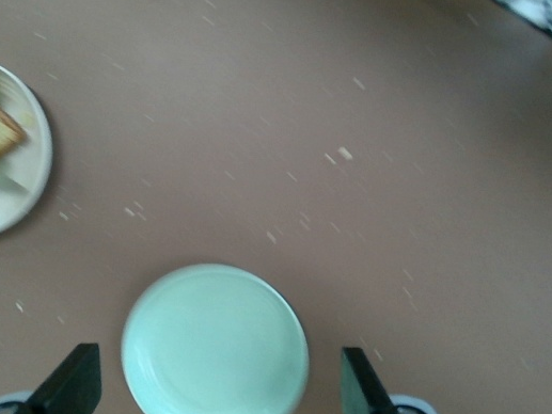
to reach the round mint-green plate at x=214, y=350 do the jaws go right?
no
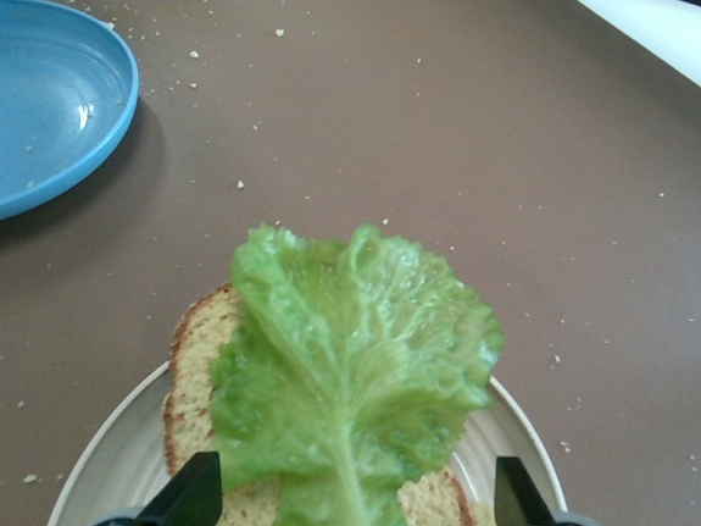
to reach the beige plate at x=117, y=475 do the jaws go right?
no
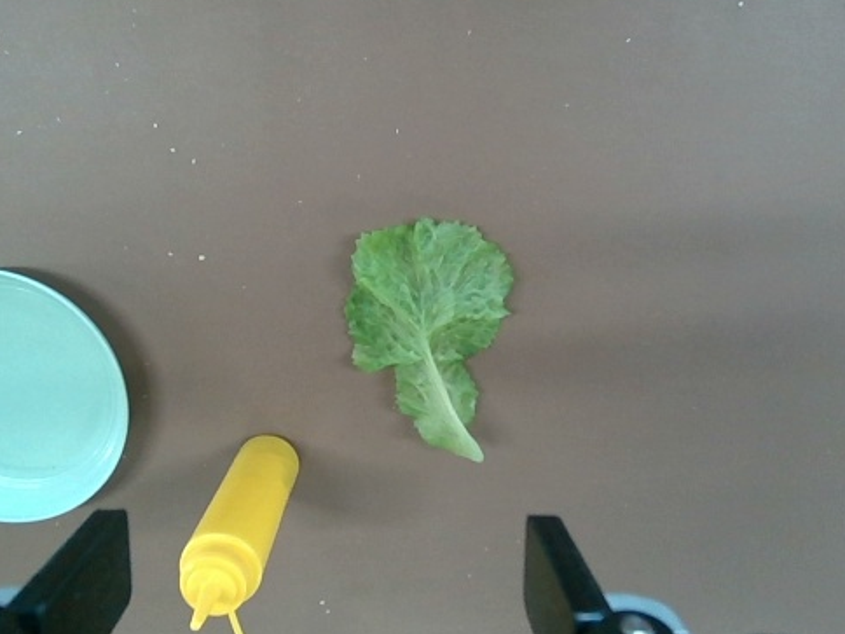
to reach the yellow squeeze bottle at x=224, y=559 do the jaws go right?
no
